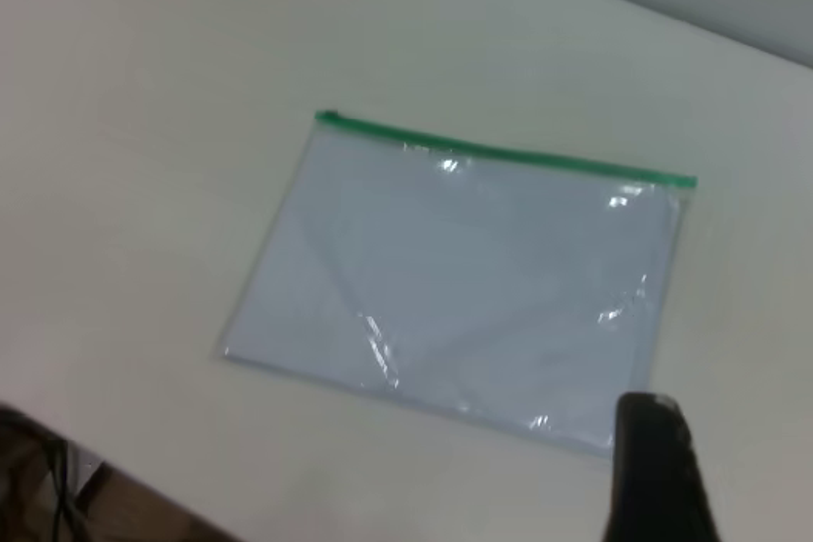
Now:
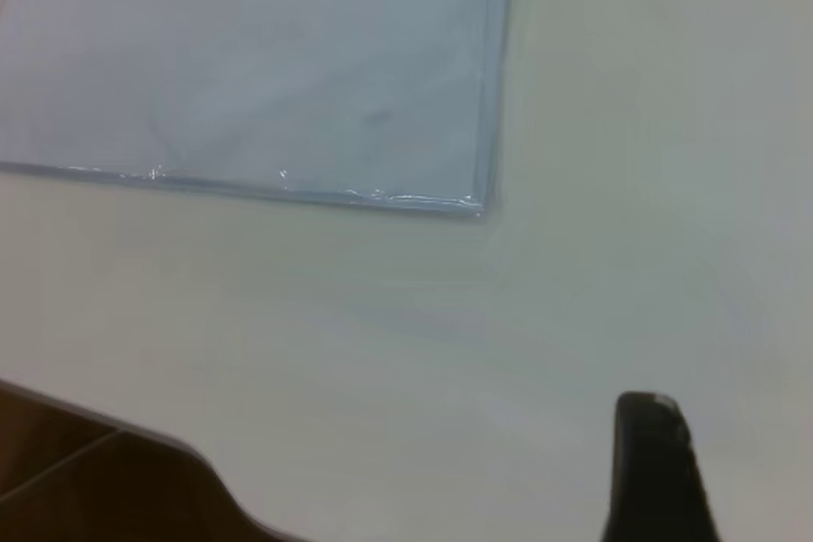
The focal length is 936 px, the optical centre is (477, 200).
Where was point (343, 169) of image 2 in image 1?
[515, 406]
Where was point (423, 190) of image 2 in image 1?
[576, 436]
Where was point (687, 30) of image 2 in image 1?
out of view
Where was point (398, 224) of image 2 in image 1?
[553, 465]
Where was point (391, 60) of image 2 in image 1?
[565, 310]
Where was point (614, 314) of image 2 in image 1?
out of view
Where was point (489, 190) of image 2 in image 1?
hidden
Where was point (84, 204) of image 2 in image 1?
[319, 407]
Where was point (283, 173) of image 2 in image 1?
[468, 403]
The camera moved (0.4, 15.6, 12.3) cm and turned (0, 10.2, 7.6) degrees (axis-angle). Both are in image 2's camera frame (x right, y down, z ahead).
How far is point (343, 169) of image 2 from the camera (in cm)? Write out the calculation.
Same point in image 1: (515, 406)
Lens distortion: small
Without the rotation = (515, 406) rotated by (0, -10.2, -7.6) degrees = (375, 411)
Disparity in y = 411 − 169 = 242 px
Pixels from centre = 411 − 200 = 211 px
Depth = (focal length × move down − pixels from centre × move ahead) / disparity = (936 × 15.6 − 211 × 12.3) / 242 = (14601.6 − 2595.3) / 242 = 12006.3 / 242 = 49.6 cm
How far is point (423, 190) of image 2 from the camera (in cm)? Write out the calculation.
Same point in image 1: (576, 436)
Lens distortion: small
Without the rotation = (576, 436) rotated by (0, -10.2, -7.6) degrees = (440, 431)
Disparity in y = 431 − 190 = 241 px
Pixels from centre = 431 − 200 = 231 px
Depth = (focal length × move down − pixels from centre × move ahead) / disparity = (936 × 15.6 − 231 × 12.3) / 241 = (14601.6 − 2841.3) / 241 = 11760.3 / 241 = 48.8 cm
